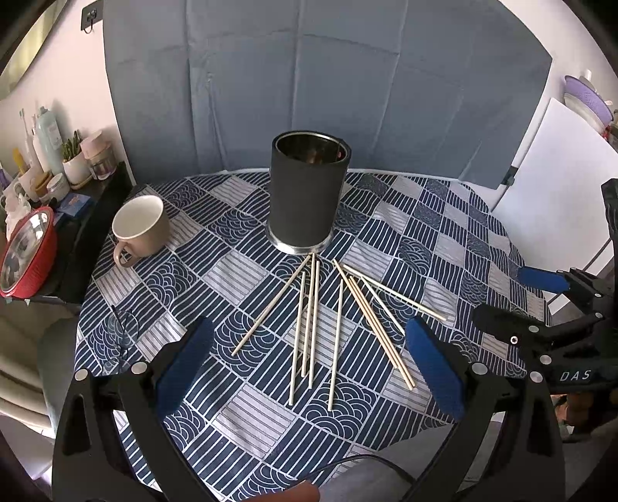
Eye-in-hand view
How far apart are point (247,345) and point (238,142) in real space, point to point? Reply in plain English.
Roughly 39.3 cm.

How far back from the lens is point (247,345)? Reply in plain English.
I'd say 27.6 cm.

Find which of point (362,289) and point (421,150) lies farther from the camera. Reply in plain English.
Point (421,150) is deeper.

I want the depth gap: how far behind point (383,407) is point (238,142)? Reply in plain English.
I'd say 20.1 cm.

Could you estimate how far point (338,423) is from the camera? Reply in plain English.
22.5 cm, roughly.

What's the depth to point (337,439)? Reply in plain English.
It's 21.1 cm away.

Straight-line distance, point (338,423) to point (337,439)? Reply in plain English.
Approximately 2.2 cm.

